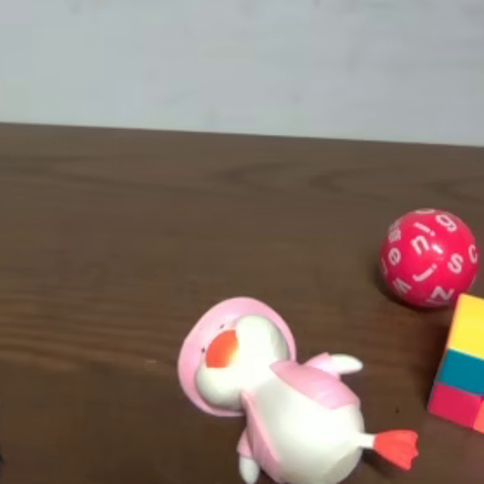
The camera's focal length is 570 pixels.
**Where in 3D space is the red toy, relative to the camera? Use the camera axes x right, y down, z forward and give the answer in inches.**
4.1, 0.6, 13.6

